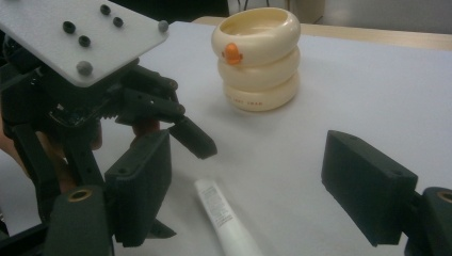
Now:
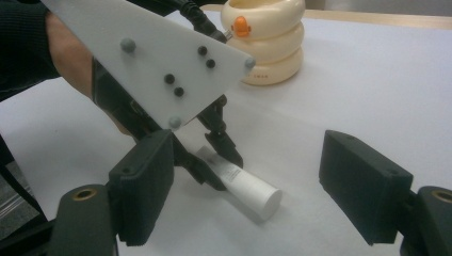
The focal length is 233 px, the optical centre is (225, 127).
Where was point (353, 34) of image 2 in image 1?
[352, 54]
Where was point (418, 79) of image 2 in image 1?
[422, 107]
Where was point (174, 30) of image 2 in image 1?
moved
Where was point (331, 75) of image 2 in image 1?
[329, 100]
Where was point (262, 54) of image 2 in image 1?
[256, 81]
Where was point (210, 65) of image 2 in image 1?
moved
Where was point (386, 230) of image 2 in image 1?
on the gripper
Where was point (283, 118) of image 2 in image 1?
[278, 151]
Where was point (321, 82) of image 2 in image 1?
[319, 109]
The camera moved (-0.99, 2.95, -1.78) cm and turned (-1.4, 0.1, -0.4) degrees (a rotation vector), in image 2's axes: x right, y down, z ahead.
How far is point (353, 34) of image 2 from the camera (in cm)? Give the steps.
In image 1: (352, 54)
Lens distortion: small
With the camera's turn undone = (352, 54) rotated by (1.4, -0.1, 0.4) degrees = (353, 49)
Shift in y = 49 − 34 = 15 px
Pixels from centre = 49 − 127 = -78 px
Depth = (focal length × move down − pixels from centre × move ahead) ÷ shift = (233 × 2.95 − (-78) × (-1.78)) ÷ 15 = (687.35 − 138.84) ÷ 15 = 548.51 ÷ 15 = 36.6 cm
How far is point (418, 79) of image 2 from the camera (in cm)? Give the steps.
In image 1: (422, 107)
Lens distortion: small
With the camera's turn undone = (422, 107) rotated by (1.4, -0.1, 0.4) degrees = (422, 103)
Shift in y = 103 − 79 = 24 px
Pixels from centre = 103 − 127 = -24 px
Depth = (focal length × move down − pixels from centre × move ahead) ÷ shift = (233 × 2.95 − (-24) × (-1.78)) ÷ 24 = (687.35 − 42.72) ÷ 24 = 644.63 ÷ 24 = 26.9 cm
